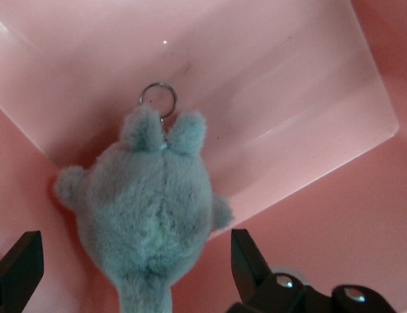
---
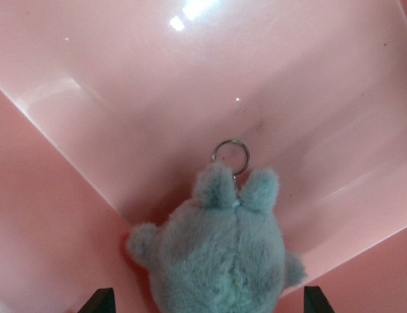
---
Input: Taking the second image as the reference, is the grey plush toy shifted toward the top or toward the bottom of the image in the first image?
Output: toward the top
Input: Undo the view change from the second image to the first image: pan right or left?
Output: left
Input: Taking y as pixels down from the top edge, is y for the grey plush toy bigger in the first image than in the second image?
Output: no
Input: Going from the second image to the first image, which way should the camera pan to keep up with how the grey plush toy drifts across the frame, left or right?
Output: left
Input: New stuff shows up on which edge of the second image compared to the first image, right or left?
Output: left
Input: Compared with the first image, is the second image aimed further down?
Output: no
